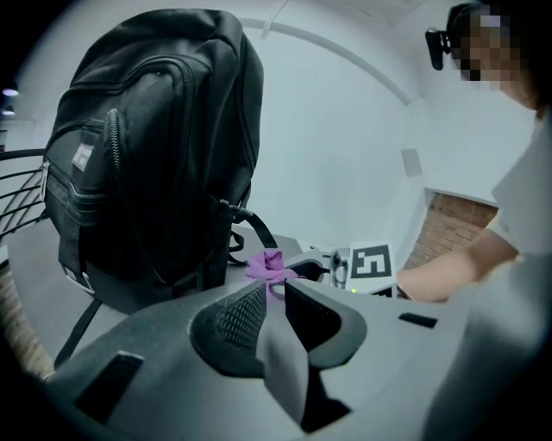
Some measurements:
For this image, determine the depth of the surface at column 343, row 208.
Roughly 79.7 centimeters.
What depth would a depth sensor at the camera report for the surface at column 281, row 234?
The depth is 79.9 centimeters.
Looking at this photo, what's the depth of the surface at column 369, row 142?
Around 68.7 centimeters.
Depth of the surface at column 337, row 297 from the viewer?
It's roughly 6.2 centimeters from the lens.
